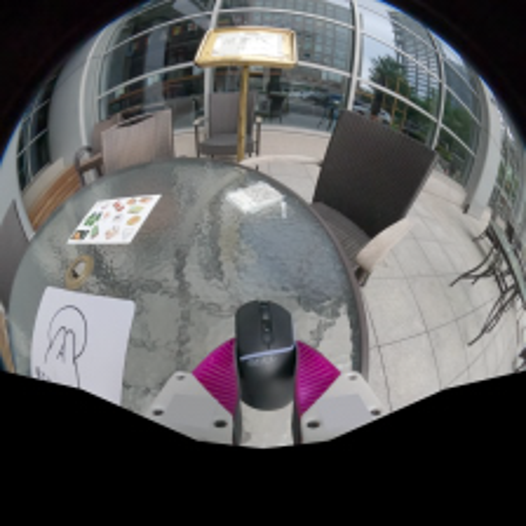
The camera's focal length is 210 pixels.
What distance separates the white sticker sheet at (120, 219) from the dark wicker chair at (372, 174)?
92.2 cm.
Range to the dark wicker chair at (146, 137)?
92.9 cm.
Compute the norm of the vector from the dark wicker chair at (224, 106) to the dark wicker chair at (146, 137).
127.3 cm.
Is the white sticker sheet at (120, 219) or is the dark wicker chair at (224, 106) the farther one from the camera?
The dark wicker chair.
